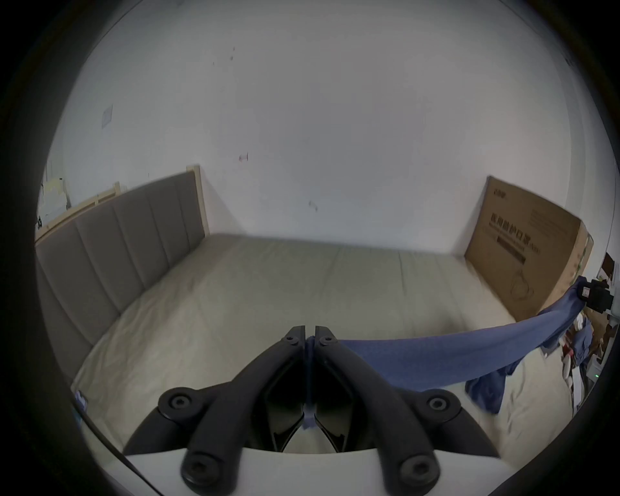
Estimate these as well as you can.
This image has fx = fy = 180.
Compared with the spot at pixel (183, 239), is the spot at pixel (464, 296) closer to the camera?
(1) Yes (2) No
1
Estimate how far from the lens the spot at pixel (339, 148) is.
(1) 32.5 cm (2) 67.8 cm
2
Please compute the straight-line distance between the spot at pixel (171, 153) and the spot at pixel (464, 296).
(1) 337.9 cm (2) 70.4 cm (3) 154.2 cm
3
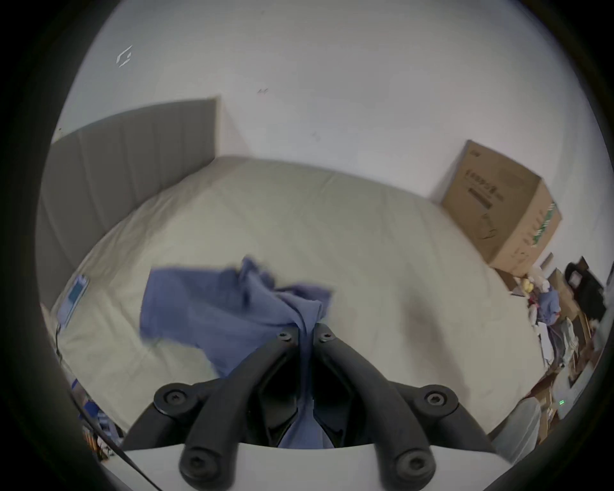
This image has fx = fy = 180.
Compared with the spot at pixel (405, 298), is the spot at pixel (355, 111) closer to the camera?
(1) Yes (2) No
2
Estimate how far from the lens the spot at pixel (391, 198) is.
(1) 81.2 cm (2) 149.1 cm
1
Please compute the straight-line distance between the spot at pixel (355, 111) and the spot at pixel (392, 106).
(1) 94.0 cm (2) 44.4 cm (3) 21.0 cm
3
